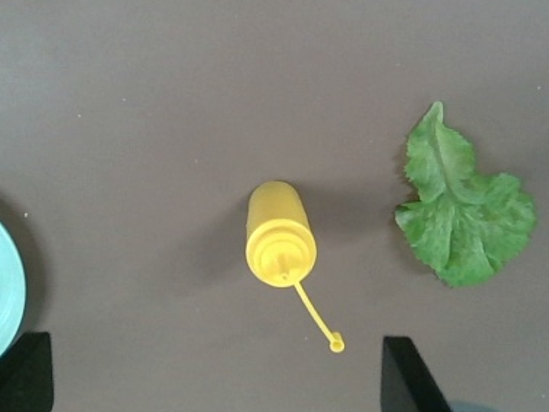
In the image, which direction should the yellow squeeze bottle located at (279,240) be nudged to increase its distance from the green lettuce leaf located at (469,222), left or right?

left

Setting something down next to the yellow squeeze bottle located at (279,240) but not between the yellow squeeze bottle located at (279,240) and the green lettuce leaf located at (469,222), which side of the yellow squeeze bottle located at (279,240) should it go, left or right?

left

